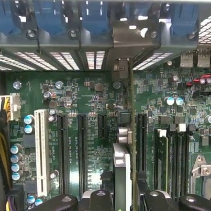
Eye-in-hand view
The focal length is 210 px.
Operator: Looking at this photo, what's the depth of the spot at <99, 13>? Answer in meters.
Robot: about 0.092 meters
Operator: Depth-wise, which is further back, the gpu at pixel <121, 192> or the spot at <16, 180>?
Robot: the spot at <16, 180>
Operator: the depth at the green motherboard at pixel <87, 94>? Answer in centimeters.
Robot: about 21.5 centimeters
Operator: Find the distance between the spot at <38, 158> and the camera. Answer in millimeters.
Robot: about 202 millimeters
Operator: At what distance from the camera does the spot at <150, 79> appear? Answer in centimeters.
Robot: about 21.7 centimeters
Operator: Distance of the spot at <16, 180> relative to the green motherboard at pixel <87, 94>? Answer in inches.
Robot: about 4.5 inches
